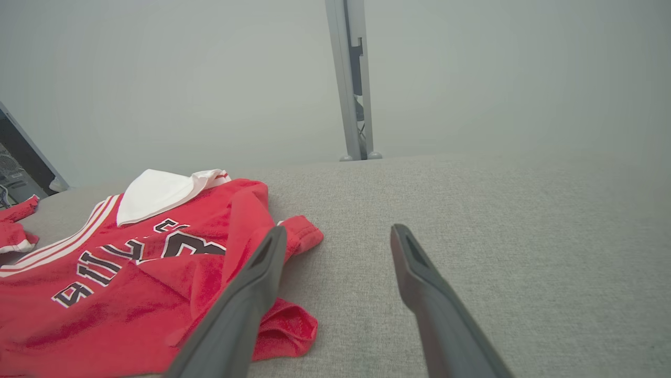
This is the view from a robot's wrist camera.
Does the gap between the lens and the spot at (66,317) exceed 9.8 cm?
Yes.
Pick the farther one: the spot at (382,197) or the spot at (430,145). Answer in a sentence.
Between the spot at (382,197) and the spot at (430,145), the greater distance from the camera belongs to the spot at (430,145).
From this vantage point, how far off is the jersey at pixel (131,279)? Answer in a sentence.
The depth at the jersey at pixel (131,279) is 21.0 cm.
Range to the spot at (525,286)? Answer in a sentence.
In camera coordinates, the spot at (525,286) has a depth of 18.3 cm.
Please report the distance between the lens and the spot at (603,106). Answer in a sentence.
From the lens, the spot at (603,106) is about 53.1 cm away.
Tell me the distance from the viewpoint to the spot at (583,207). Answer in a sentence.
Seen from the camera, the spot at (583,207) lies at a depth of 24.2 cm.
